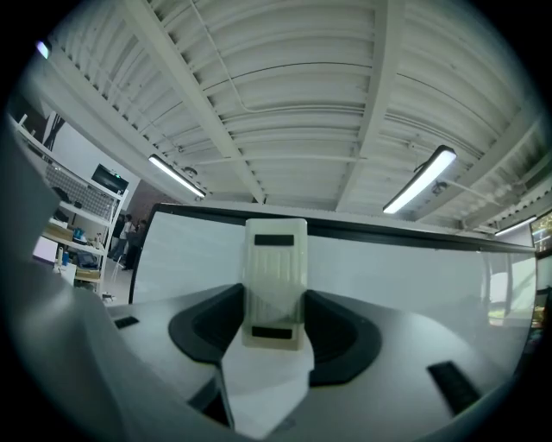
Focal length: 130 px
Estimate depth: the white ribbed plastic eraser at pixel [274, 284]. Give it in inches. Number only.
3.7
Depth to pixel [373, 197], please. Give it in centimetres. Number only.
192.3
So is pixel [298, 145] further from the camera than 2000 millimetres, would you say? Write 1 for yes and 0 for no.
0
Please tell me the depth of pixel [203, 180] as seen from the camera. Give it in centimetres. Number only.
267.1
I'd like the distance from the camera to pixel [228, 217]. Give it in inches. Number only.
6.6
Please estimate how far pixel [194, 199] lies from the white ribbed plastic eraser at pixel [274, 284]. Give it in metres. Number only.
3.945
